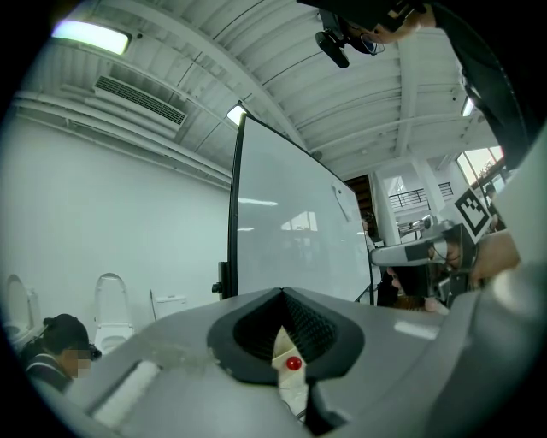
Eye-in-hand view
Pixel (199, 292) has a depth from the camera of 155.2cm.
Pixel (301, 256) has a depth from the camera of 43.8cm.
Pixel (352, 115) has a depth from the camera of 126.2cm.
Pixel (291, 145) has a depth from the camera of 58.7cm.
